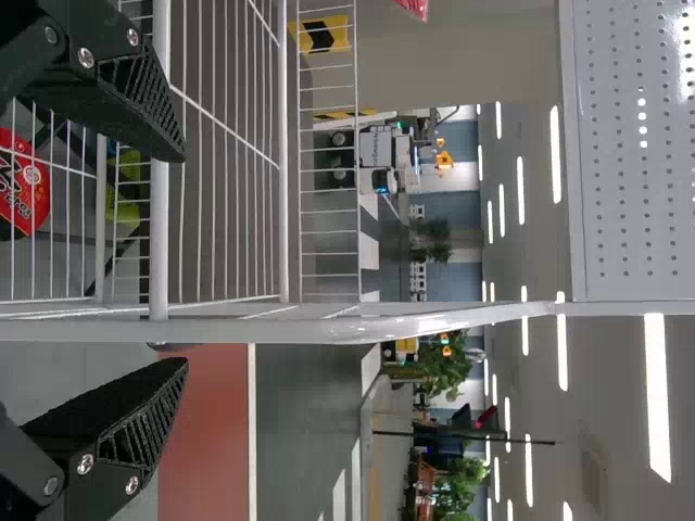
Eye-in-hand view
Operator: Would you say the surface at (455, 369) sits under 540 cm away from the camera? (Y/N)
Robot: N
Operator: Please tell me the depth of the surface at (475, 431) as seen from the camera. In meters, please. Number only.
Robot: 5.652
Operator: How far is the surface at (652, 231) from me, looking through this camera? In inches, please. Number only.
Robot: 18.6
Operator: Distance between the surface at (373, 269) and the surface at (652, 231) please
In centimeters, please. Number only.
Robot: 685.8
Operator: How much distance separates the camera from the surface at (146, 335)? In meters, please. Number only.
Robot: 0.292
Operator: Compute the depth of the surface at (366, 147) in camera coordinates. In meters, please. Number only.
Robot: 4.531
